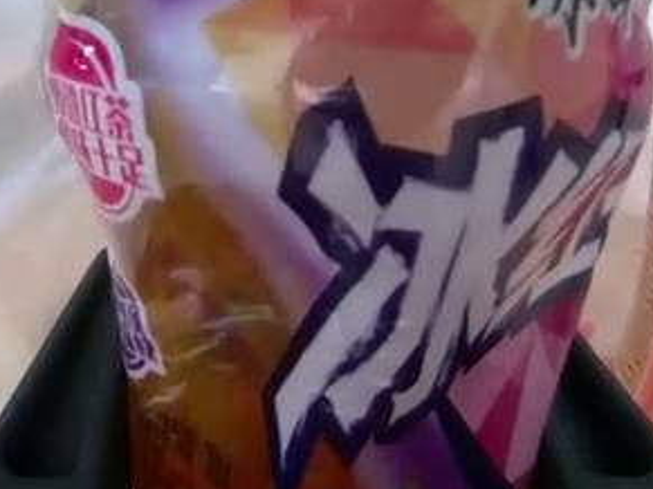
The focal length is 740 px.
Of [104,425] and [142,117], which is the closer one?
[142,117]

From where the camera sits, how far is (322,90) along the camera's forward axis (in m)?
0.058

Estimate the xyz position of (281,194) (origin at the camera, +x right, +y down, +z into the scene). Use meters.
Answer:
(-0.004, -0.004, 0.062)

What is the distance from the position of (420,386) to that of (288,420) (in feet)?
0.044

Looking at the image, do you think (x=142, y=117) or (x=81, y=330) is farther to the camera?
(x=81, y=330)

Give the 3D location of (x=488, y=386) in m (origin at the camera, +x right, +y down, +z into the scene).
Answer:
(0.016, 0.014, 0.074)

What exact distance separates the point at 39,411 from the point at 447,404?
4.8 centimetres

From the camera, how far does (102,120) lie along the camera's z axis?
65 mm

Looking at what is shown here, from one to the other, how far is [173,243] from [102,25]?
0.065 feet

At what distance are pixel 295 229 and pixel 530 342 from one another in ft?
0.090

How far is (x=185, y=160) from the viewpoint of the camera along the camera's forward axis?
0.205ft

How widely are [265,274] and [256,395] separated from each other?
0.014 meters

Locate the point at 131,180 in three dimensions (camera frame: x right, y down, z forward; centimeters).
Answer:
(-1.8, -0.6, 6.6)

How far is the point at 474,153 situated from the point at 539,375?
0.091 feet

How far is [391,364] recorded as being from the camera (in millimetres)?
70

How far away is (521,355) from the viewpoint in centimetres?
7.5

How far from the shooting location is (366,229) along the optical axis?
6.3 centimetres

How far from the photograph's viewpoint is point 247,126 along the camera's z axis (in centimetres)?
5.9

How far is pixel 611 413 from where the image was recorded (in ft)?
0.295

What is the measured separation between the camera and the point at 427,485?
77mm
